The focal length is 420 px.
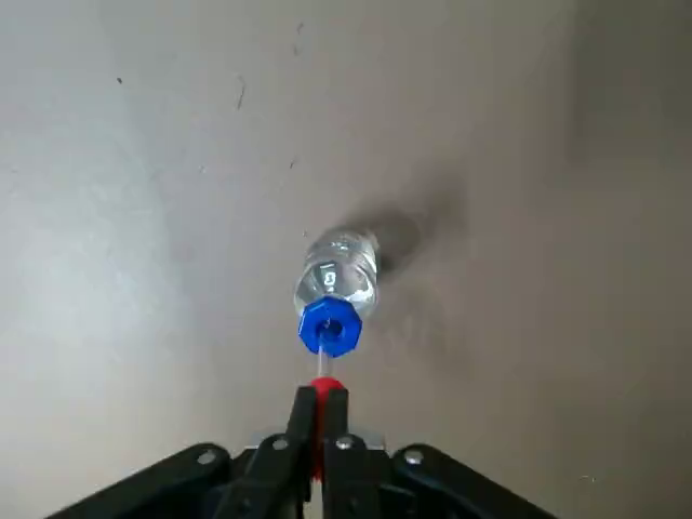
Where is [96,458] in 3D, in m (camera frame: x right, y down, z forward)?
(-0.255, 0.201, 0.422)

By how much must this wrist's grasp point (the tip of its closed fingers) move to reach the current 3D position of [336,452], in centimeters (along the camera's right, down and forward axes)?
(0.6, -0.7, -5.1)

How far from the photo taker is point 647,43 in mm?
271

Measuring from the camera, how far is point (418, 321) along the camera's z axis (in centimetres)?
35.2

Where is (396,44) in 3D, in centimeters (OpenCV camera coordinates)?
(3.2, -14.4, 27.6)

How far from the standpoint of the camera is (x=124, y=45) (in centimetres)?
28.2

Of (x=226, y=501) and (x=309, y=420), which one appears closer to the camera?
(x=226, y=501)

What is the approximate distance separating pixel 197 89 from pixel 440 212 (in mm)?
196

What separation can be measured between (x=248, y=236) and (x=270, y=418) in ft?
0.596

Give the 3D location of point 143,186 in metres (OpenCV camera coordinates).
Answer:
(-0.155, -0.057, 0.317)

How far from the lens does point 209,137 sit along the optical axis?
0.302m

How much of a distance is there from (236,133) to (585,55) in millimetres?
243

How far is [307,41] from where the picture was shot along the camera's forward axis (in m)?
0.277

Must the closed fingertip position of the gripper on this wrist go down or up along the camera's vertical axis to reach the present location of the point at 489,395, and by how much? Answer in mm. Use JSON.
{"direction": "down", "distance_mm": 66}

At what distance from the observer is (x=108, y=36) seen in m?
0.280

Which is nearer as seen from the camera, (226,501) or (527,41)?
(226,501)

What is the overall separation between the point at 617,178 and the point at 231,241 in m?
0.293

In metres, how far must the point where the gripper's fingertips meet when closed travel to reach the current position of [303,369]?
0.224

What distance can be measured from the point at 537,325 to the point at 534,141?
0.152 m

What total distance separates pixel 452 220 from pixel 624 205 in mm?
128

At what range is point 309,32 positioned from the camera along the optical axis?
275 mm

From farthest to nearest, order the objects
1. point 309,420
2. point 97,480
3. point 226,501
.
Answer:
point 97,480, point 309,420, point 226,501

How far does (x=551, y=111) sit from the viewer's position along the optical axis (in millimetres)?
288

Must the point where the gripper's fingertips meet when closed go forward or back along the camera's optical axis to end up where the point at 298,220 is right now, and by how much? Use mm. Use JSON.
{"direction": "forward", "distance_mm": 167}

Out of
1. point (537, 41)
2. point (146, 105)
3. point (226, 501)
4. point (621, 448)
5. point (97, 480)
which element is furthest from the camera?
point (97, 480)

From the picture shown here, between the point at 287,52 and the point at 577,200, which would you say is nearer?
the point at 287,52

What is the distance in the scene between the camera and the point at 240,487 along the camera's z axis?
0.084 m
